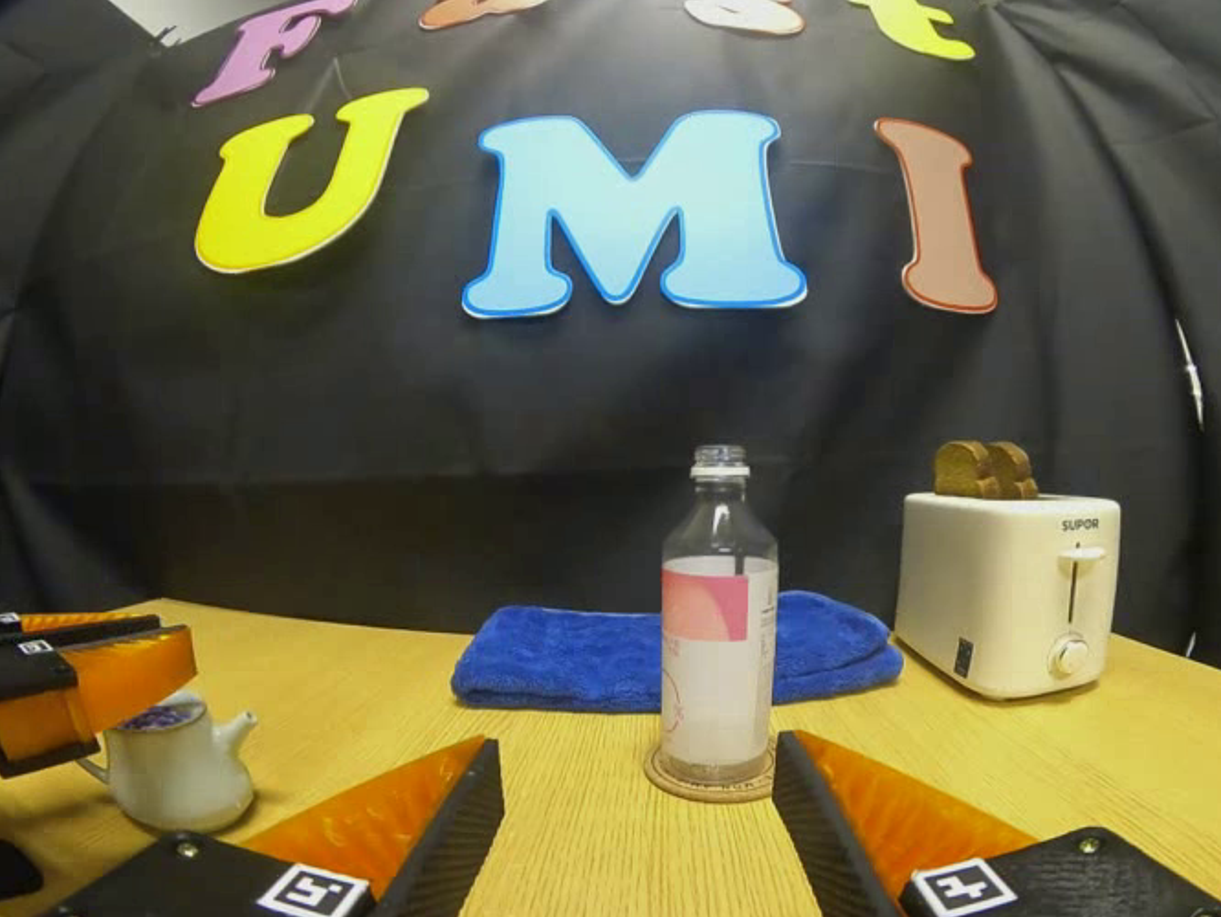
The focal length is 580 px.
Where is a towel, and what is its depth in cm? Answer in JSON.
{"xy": [552, 657], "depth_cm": 42.8}
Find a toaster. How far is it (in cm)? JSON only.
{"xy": [1009, 560], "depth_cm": 33.6}
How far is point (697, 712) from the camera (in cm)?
27.3
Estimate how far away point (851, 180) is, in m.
0.578
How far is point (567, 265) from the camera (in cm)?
56.5
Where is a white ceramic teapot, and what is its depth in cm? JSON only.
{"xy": [186, 743], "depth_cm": 17.5}
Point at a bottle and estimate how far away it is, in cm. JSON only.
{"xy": [715, 547], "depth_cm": 27.1}
